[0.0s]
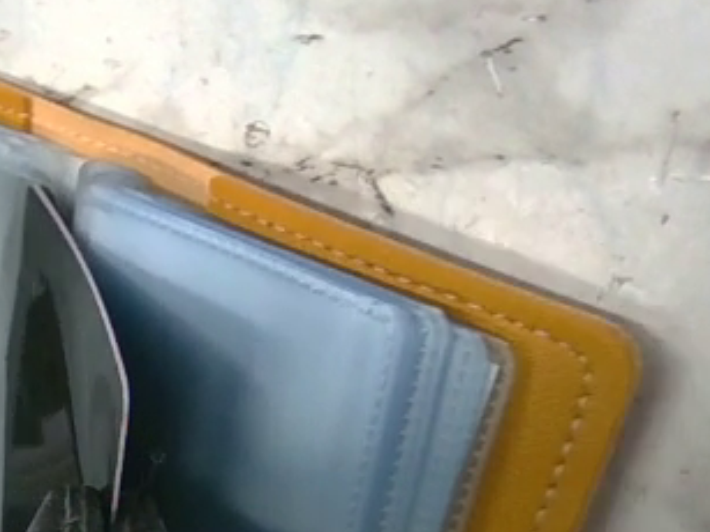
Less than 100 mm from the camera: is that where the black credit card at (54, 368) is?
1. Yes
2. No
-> 2.
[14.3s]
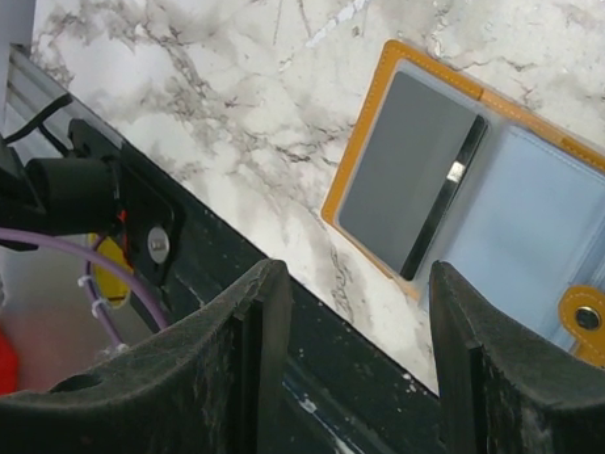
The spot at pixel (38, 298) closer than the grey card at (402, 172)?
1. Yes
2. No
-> 2.
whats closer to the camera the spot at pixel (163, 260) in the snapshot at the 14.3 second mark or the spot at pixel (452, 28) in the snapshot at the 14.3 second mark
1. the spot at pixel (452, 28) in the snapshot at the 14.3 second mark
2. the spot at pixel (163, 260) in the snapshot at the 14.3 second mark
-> 1.
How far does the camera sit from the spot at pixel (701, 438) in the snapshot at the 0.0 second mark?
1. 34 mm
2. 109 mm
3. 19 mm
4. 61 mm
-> 2.
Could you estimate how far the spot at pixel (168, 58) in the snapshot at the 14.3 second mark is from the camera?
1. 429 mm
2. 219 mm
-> 1.
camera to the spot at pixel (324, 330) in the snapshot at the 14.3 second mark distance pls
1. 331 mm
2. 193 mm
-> 1.
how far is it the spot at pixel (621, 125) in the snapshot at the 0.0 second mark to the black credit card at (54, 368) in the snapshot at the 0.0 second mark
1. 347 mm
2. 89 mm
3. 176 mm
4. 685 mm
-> 2.
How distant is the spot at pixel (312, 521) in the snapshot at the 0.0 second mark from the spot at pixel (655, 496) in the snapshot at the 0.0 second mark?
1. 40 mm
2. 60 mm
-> 1.
